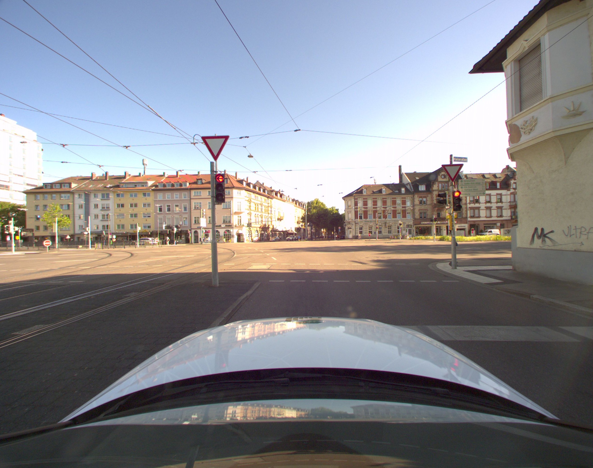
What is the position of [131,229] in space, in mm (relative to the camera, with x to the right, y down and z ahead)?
(-44483, -753, 58443)

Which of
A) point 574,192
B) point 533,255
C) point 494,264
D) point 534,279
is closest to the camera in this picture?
point 574,192

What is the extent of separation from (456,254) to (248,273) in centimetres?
1349

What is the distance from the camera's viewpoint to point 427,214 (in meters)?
57.4

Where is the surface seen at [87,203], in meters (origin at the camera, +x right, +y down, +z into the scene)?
(-56.14, -7.56, 58.36)

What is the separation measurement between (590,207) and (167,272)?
13.2 metres

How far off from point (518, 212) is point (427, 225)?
55702mm

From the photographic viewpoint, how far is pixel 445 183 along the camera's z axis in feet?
186

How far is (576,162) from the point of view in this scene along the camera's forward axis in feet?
19.3

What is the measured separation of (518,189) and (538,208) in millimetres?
940

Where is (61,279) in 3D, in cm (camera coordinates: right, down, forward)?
(-857, 165, 797)

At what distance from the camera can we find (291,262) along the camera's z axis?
1107 centimetres

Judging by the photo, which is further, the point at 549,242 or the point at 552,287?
the point at 549,242

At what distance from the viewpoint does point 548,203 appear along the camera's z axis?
660 cm

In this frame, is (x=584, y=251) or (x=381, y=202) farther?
(x=381, y=202)

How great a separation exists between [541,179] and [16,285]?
16422 mm

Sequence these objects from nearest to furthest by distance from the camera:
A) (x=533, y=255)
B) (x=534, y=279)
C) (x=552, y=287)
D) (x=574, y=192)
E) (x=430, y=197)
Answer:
(x=552, y=287) → (x=574, y=192) → (x=534, y=279) → (x=533, y=255) → (x=430, y=197)

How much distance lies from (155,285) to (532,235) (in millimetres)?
11683

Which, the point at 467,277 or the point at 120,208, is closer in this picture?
the point at 467,277

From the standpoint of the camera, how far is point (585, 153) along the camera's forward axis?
5.68 metres

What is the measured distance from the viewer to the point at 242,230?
59.1 metres

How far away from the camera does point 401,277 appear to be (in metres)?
7.43

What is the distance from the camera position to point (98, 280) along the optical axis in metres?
7.46
